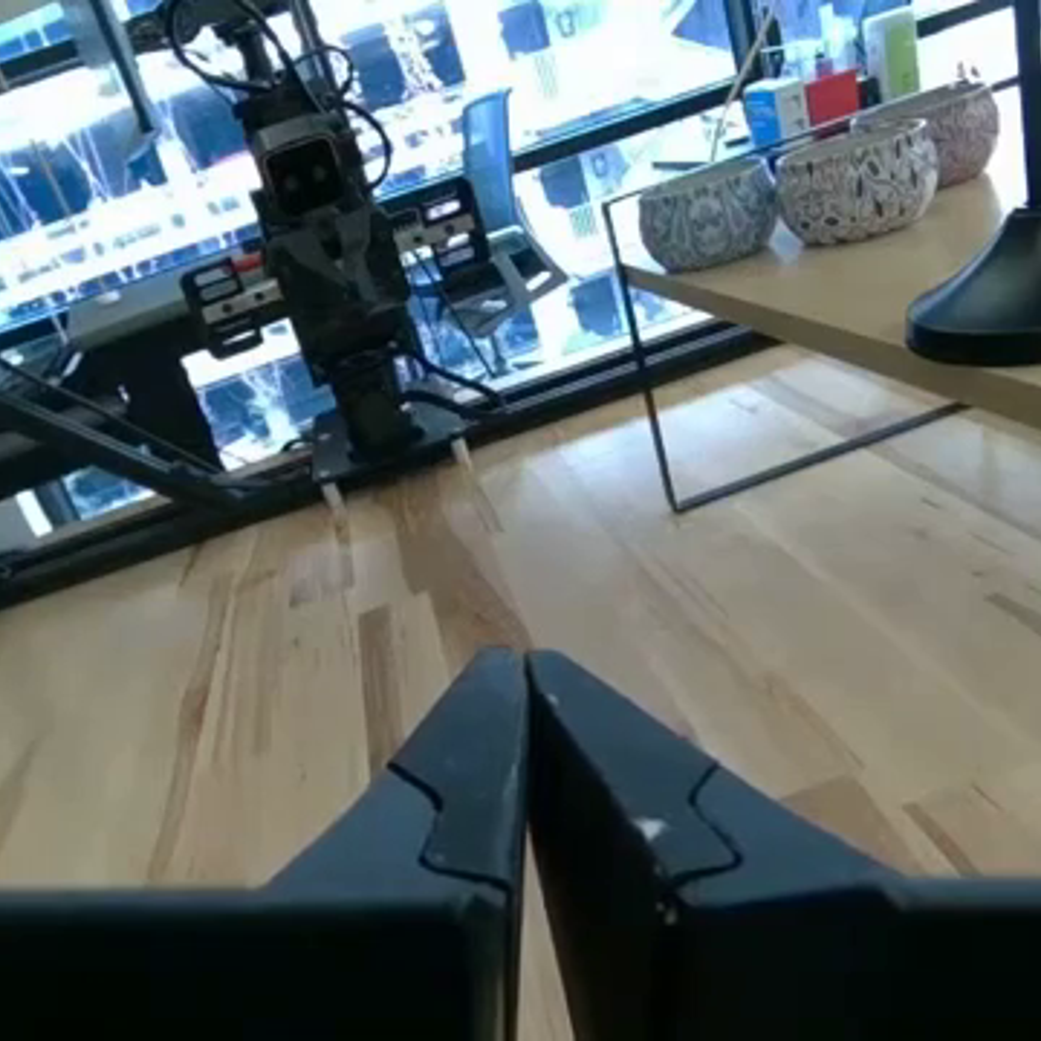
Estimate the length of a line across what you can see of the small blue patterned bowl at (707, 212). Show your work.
Physical size ≈ 6.2 cm
Opposite edges: (642, 239), (774, 195)
Size in pixels = √((774 − 642)² + (239 − 195)²) = 139 px
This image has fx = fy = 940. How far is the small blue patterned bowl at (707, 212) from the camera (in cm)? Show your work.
Distance from the camera = focal length × physical size ÷ size in pixels = 940 × 6.2 ÷ 139 = 41.9 cm
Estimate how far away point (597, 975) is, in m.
0.075
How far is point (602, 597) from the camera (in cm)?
49.2
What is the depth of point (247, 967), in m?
0.035
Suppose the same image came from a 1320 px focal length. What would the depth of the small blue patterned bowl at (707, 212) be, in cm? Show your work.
Distance from the camera = focal length × physical size ÷ size in pixels = 1320 × 6.2 ÷ 139 = 58.9 cm
